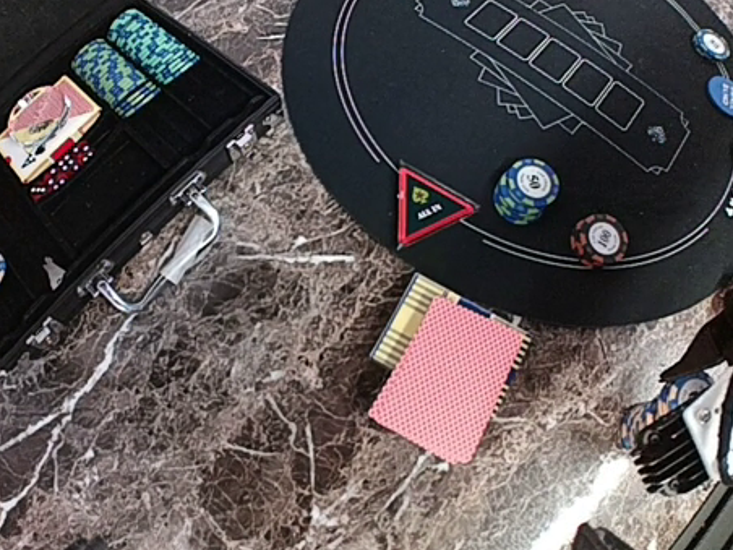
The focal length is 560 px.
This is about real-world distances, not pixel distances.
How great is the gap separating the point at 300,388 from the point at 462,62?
0.995 ft

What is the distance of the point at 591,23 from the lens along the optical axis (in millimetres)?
477

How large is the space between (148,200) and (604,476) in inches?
14.86

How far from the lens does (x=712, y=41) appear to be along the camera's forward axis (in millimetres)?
466

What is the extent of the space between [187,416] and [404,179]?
233mm

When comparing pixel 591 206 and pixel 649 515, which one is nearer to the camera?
pixel 649 515

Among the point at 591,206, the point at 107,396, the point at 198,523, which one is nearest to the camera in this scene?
the point at 198,523

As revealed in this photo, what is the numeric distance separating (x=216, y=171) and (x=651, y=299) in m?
0.346

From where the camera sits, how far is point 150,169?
0.408 metres

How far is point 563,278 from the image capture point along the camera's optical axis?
0.393 meters

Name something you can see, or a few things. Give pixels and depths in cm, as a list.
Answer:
- blue disc (728, 96): 45.0 cm

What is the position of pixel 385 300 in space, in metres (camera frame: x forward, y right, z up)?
(0.390, 0.013, -0.018)

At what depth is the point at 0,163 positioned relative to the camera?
400 millimetres

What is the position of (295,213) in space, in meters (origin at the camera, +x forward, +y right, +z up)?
(0.411, -0.052, 0.046)

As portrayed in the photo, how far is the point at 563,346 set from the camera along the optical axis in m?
0.380

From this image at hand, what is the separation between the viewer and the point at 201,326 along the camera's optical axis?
382mm

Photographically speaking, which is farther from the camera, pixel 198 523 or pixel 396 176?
pixel 396 176

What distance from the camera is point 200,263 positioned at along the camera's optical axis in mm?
397
